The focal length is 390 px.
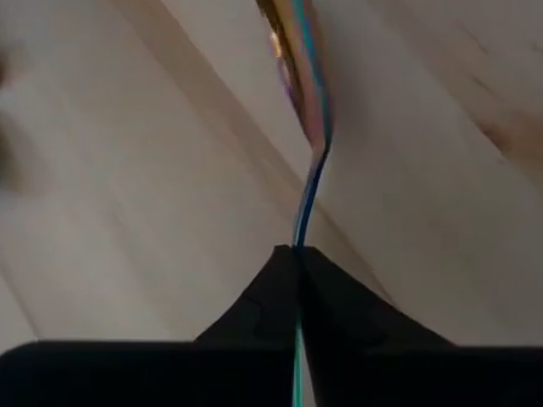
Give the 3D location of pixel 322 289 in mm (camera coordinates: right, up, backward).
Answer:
(10, -17, -79)

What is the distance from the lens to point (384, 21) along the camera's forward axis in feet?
0.355

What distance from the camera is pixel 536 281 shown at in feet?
0.333

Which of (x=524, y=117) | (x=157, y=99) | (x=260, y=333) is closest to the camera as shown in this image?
(x=260, y=333)

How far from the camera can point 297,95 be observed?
0.111 metres

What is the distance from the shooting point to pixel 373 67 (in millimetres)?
110

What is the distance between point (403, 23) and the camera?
10.7cm

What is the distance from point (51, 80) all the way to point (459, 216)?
0.507ft

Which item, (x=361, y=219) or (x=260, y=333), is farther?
(x=361, y=219)

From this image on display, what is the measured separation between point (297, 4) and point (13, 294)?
168 mm

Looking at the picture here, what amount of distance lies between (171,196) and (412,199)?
8.0 cm

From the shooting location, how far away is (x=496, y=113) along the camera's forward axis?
0.331 feet

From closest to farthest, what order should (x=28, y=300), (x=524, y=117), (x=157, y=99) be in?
(x=524, y=117) → (x=157, y=99) → (x=28, y=300)

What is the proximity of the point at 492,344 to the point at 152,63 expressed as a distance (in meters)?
0.137

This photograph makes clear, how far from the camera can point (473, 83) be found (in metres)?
0.102

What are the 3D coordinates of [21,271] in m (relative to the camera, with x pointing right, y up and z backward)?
(-0.110, -0.030, -0.170)

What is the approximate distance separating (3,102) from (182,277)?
0.362 feet

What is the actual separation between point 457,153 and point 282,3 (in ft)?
0.208

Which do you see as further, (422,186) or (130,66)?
(130,66)

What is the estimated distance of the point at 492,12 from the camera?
99 millimetres

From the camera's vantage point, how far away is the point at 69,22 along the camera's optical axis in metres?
0.147

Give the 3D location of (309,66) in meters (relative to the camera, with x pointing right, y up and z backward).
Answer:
(0.011, 0.038, -0.110)

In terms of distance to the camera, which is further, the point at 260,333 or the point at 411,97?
the point at 411,97
